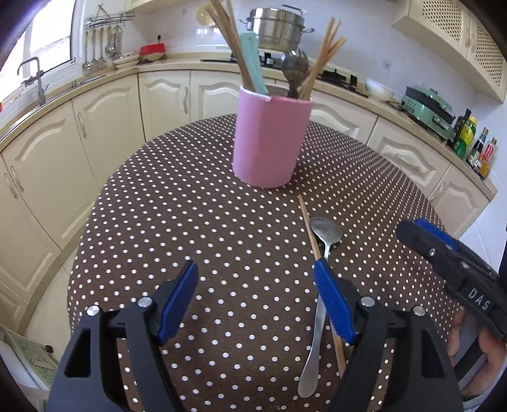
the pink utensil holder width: 74 millimeters
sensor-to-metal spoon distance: 192 millimeters
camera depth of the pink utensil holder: 185 millimeters
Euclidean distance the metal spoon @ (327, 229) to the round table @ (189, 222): 138 millimeters
